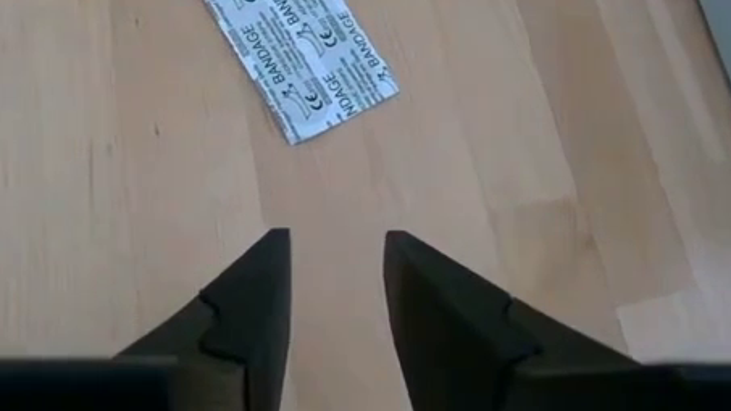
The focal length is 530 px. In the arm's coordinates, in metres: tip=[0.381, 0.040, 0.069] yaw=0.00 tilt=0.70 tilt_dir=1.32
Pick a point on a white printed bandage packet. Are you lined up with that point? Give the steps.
White printed bandage packet: at (309, 55)
Spot straight below the gripper: (277, 289)
Gap right in the image ≈ 0.012 m
Gap up in the image ≈ 0.095 m
Image right, in the arm's axes = (cos(yaw), sin(yaw)) = (cos(0.00), sin(0.00)) = (1.000, 0.000)
Image up, in the arm's axes = (-sin(yaw), cos(yaw)) = (0.000, 1.000)
Move = gap right × image right + gap up × image up = 0.012 × (1.000, 0.000) + 0.095 × (0.000, 1.000) = (0.012, 0.095) m
Goal = tip + move = (0.381, 0.040) + (0.012, 0.095) = (0.393, 0.135) m
Distance to move = √(0.012² + 0.095²) = 0.096 m
Lined up (within 0.02 m)? 0.096 ≥ 0.02, so no
